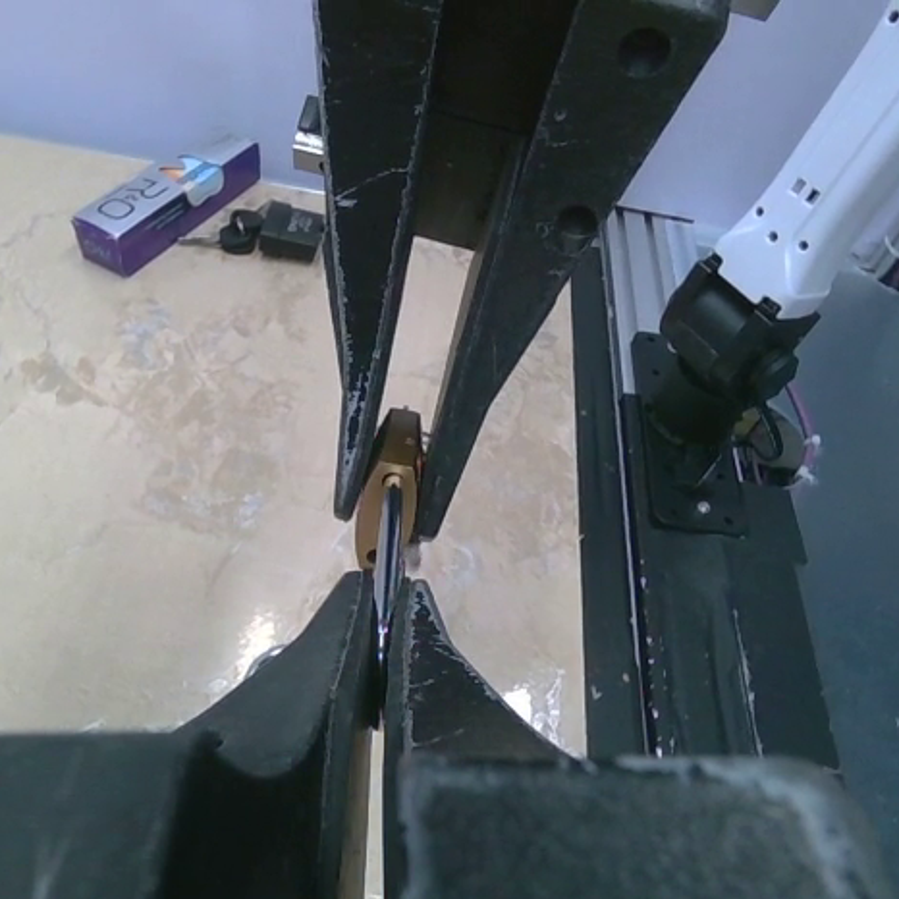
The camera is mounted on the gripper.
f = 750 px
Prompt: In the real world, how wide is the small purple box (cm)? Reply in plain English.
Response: 6.1 cm or so.

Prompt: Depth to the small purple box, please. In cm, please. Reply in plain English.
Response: Maybe 60.0 cm.

